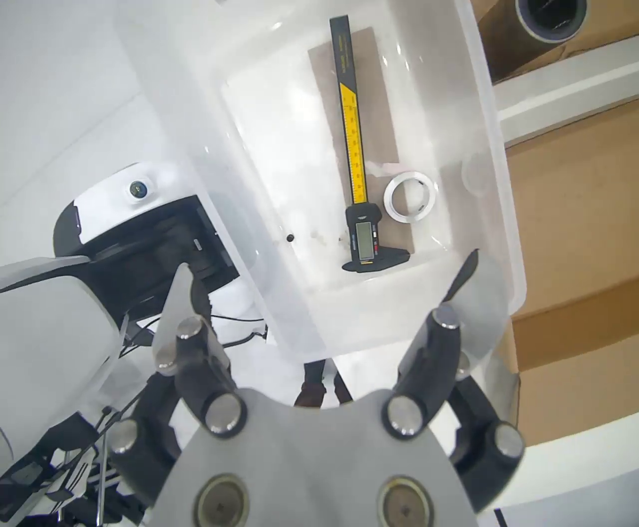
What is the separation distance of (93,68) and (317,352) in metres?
1.407

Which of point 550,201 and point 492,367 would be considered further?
point 492,367

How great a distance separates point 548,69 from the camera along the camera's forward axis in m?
0.189

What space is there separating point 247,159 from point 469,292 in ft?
0.768

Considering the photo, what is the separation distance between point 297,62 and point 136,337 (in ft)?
3.414

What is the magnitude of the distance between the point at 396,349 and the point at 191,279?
28.5 cm

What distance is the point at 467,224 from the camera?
21.2cm

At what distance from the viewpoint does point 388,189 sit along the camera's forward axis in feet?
0.747

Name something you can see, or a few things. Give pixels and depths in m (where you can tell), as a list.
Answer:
- digital caliper (355, 148): 0.224 m
- clear plastic bin (494, 125)
- metal ring (410, 196)

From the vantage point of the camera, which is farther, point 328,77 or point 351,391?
point 351,391

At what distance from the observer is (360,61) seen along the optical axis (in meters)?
0.204

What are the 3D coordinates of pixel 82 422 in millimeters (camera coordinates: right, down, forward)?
(-1167, 831, 1061)

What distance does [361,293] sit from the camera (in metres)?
0.288

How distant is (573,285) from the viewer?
0.252 meters

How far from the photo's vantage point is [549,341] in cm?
23.6

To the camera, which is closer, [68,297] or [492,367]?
[492,367]

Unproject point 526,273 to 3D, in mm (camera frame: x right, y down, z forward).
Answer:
(229, 21, 254)

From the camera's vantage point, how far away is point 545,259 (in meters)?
0.246
